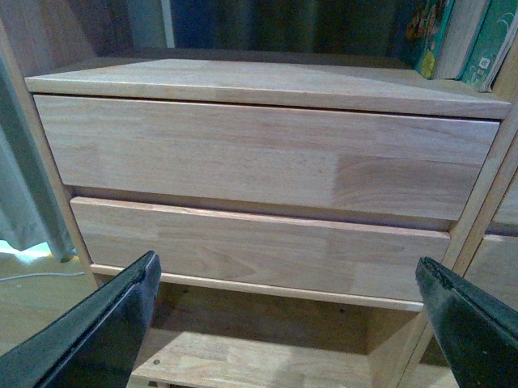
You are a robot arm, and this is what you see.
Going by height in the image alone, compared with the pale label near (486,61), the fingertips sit lower.
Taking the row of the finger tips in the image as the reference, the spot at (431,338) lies below it.
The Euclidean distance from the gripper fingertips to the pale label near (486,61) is 405 mm.
